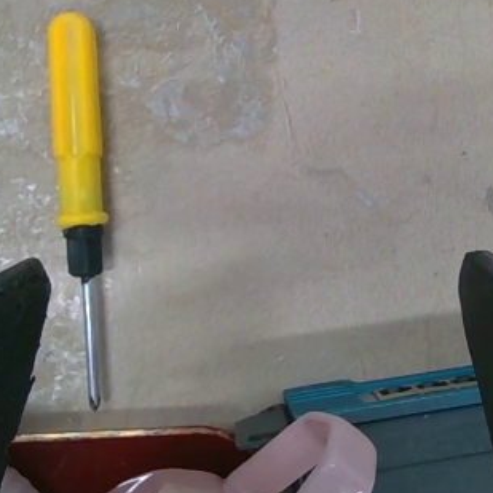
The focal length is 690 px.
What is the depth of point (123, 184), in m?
0.268
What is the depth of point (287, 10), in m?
0.283
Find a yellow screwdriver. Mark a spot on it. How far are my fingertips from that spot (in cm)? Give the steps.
Where the fingertips would meet: pixel (258, 268), depth ≈ 14.8 cm
Yellow screwdriver: pixel (74, 74), depth ≈ 25.6 cm
Forward = object depth - fingertip depth = 25.6 - 14.8 = 10.8 cm
Right of the fingertips ≈ -7.4 cm
Down from the fingertips ≈ -5.4 cm
Total distance = √(forward² + right² + down²) = √(10.8² + (-7.4)² + (-5.4)²) = 14.2 cm
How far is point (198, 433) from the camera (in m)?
0.242
